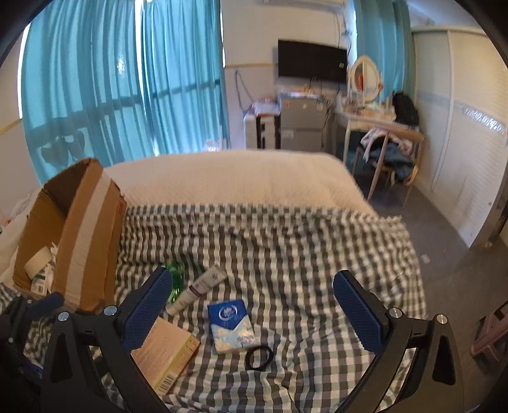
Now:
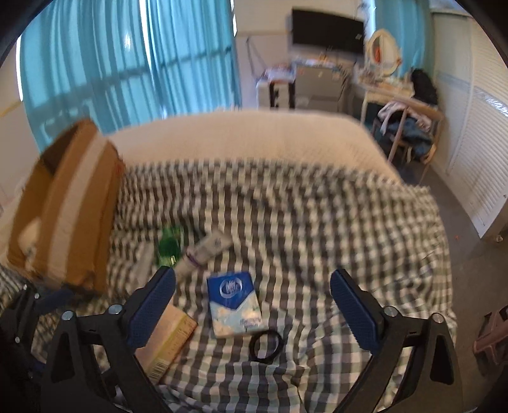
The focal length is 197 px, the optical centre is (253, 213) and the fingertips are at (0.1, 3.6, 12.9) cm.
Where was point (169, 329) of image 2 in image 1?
[177, 347]
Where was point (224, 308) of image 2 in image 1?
[223, 329]
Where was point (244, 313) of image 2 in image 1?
[239, 332]
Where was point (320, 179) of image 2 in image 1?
[300, 220]
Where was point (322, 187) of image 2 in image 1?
[302, 227]
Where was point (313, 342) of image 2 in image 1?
[298, 353]
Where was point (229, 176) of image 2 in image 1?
[222, 219]
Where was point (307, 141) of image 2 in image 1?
[289, 185]
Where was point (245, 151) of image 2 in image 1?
[236, 196]
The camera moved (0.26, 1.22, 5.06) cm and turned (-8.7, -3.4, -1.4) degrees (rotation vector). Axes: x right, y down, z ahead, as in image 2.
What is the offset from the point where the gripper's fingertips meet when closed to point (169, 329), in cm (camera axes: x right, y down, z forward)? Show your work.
In image 1: (177, 347)
Lens distortion: too large to triangulate
Depth by eye ≈ 16.6 cm
Right of the camera ≈ -8.9 cm
Down from the camera ≈ 12.3 cm
From the fingertips = (right, down, depth) - fingertips = (-8.9, 12.3, 16.6) - (0.1, 3.6, 12.9) = (-9.0, 8.7, 3.7) cm
Between the fingers? no
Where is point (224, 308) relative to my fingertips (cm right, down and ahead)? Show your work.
In image 1: (223, 329)
Lens distortion: too large to triangulate
Depth by eye ≈ 18.5 cm
Right of the camera ≈ -3.0 cm
Down from the camera ≈ 9.9 cm
From the fingertips = (right, down, depth) - fingertips = (-3.0, 9.9, 18.5) - (0.1, 3.6, 12.9) = (-3.1, 6.3, 5.6) cm
Between the fingers? no
